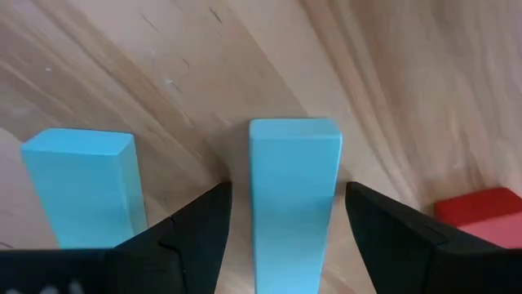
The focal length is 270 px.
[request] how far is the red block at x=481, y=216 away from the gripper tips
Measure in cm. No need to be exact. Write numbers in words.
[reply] Eight centimetres.
